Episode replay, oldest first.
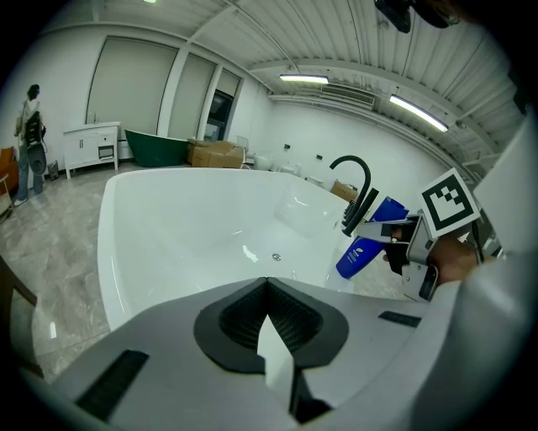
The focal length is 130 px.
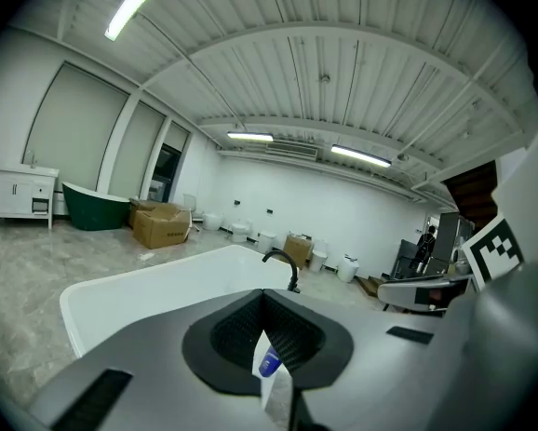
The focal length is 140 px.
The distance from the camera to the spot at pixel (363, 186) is 3.50 m.
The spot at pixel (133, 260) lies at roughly 1.26 m from the camera.
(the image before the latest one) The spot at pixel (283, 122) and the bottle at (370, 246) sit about 4.82 m from each other.
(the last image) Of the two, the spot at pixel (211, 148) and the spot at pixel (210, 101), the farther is the spot at pixel (211, 148).
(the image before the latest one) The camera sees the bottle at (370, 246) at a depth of 0.19 m.
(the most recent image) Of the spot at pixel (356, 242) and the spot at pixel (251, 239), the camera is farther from the spot at pixel (251, 239).
